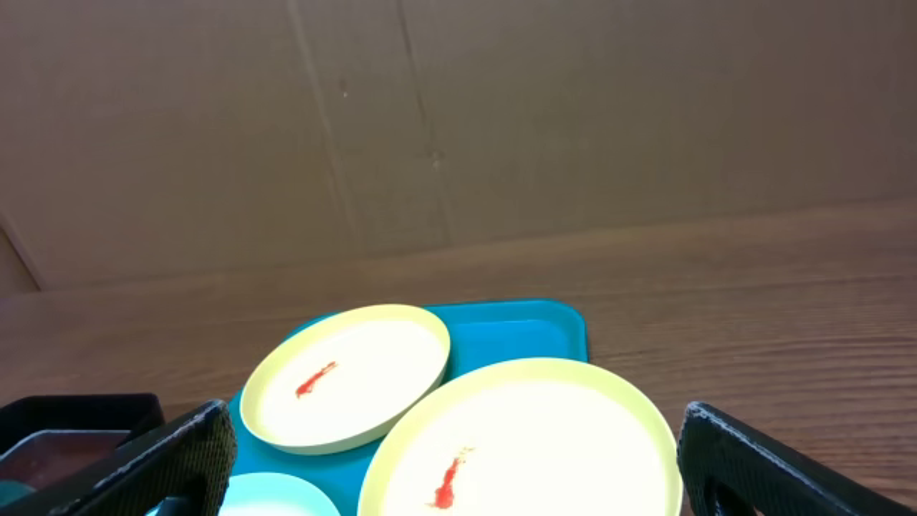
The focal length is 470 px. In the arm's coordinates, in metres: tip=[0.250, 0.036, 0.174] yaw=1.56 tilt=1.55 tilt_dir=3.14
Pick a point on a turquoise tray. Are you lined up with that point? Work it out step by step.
Turquoise tray: pixel (505, 330)
Where the gripper would land if lowered straight down: below the picture
Offset right in the picture ≈ 0.008 m
Offset up in the picture ≈ 0.294 m
Picture right, in the arm's axes = (cos(yaw), sin(yaw)) = (cos(1.56), sin(1.56)) = (0.011, 1.000)
Picture up, in the arm's axes = (-sin(yaw), cos(yaw)) = (-1.000, 0.011)
Move = offset right × picture right + offset up × picture up = 0.008 × (0.011, 1.000) + 0.294 × (-1.000, 0.011) = (-0.294, 0.011) m
Target = tip + move = (0.250, 0.036) + (-0.294, 0.011) = (-0.044, 0.047) m
Distance to move = √((-0.294)² + 0.011²) = 0.294 m
Lined up (within 0.02 m)? 0.294 ≥ 0.02, so no
